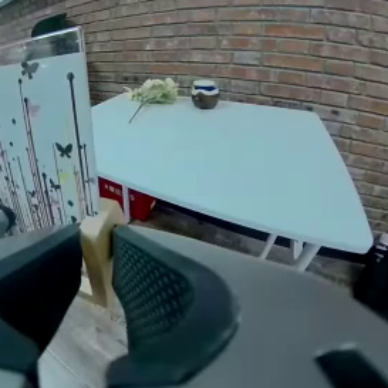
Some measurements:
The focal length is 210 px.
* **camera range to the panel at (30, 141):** 8 cm
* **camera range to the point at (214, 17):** 72 cm
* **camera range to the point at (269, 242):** 101 cm
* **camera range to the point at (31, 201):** 10 cm
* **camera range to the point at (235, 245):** 126 cm
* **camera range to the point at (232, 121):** 67 cm
